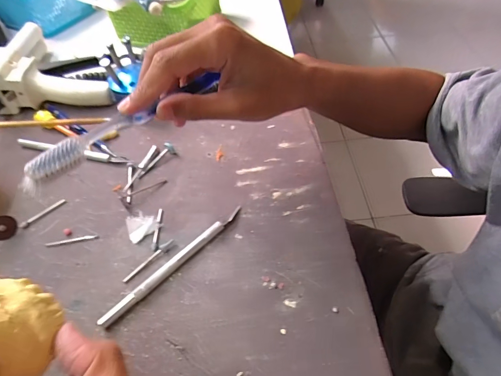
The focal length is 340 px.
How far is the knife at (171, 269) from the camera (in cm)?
27.1
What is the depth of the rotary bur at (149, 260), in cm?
27.7
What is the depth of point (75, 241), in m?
0.293
